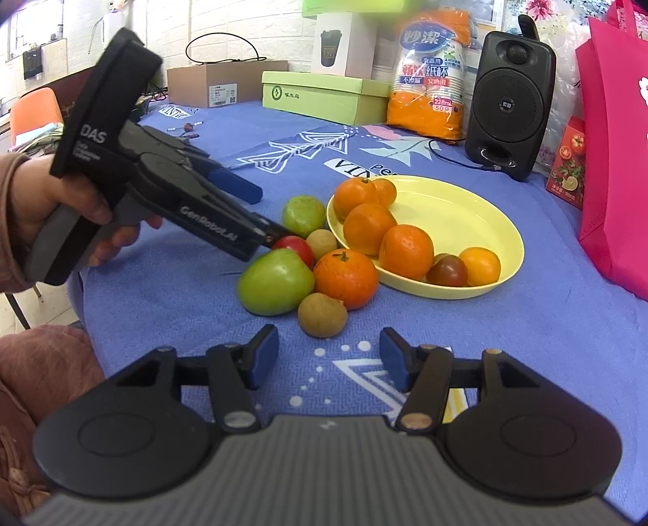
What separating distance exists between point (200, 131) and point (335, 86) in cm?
26.7

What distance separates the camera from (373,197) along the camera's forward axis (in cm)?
25.3

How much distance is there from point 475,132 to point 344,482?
1.645ft

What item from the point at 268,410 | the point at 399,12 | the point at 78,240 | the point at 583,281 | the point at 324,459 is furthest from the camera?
the point at 399,12

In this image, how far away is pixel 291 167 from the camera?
1.186 ft

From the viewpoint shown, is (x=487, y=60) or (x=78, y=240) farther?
(x=487, y=60)

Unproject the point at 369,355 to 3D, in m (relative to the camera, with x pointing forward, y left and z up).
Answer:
(0.160, -0.024, -0.053)

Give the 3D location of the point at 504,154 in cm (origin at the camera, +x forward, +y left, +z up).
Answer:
(39.4, -28.0, 16.6)

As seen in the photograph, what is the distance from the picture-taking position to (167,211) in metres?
0.15

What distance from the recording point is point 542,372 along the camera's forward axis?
0.490 feet

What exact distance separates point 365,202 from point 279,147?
22.1 centimetres

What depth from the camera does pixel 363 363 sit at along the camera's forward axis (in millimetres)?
155

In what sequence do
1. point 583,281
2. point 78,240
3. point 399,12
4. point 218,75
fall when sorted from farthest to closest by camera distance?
point 218,75 → point 399,12 → point 583,281 → point 78,240

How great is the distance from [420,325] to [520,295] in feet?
0.34

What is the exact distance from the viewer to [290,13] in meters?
0.64

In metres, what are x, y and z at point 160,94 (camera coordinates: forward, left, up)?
(0.907, 0.637, 0.637)

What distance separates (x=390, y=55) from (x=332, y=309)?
2.055ft

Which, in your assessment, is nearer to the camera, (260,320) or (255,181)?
(260,320)

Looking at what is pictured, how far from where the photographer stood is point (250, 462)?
0.04 meters

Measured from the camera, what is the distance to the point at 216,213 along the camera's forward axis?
0.16 metres

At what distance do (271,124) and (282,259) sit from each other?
0.43 m

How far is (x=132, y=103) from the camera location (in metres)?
0.12

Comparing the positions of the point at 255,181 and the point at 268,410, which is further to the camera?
the point at 255,181
